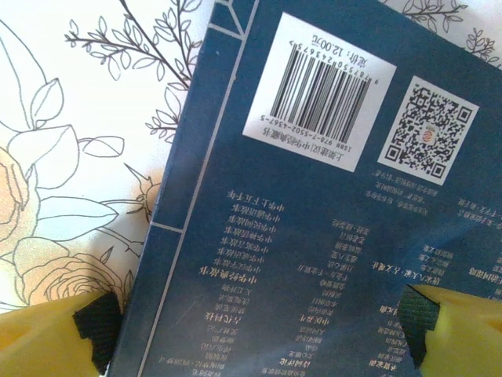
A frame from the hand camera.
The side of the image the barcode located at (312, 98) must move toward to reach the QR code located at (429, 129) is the right.
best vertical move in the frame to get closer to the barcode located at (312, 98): up
